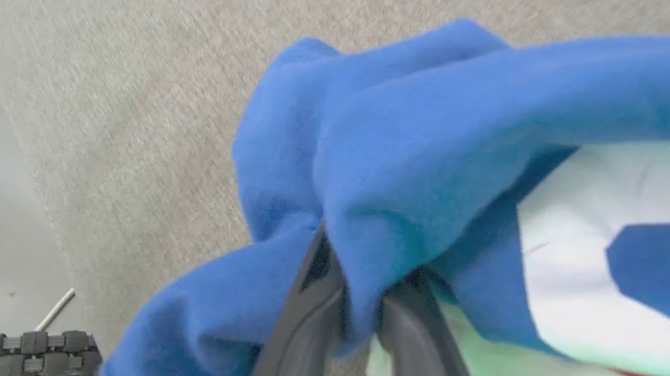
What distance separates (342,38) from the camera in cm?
15.9

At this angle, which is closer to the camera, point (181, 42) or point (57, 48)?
point (181, 42)

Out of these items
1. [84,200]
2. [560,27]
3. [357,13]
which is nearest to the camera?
[560,27]

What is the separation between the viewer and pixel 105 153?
187 mm

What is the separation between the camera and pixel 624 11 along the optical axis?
0.445ft

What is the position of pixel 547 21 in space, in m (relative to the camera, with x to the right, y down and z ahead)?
(0.074, -0.058, 0.141)

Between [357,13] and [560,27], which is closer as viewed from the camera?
[560,27]

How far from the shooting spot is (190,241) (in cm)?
16.2

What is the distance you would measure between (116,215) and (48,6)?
0.132m

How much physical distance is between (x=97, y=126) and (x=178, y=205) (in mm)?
62

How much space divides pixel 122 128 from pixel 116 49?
0.041 meters

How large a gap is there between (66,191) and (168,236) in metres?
0.065

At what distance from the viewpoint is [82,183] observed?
190mm

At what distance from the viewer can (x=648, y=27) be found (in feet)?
0.433

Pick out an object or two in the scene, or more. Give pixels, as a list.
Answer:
- garment (588, 115)

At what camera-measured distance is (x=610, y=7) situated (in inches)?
5.41

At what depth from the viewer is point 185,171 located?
16.8cm

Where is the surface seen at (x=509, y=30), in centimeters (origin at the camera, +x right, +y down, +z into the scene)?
(6.1, -5.6, 14.3)
